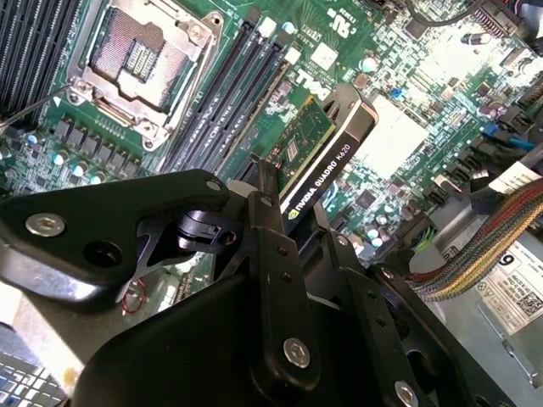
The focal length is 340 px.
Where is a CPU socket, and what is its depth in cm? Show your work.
Location: (140, 63)
Endpoints: (78, 42), (198, 87)
Size in pixels = sqrt((198 - 78)**2 + (87 - 42)**2) = 128 px
Actual size ~ 7.9 cm
Depth = focal length * actual size / size in pixels = 340 * 7.9 / 128 = 21.0 cm
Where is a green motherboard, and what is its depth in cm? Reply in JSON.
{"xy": [428, 82], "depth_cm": 21.4}
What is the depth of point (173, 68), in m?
0.212
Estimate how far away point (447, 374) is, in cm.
8.5
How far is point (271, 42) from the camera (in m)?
0.203
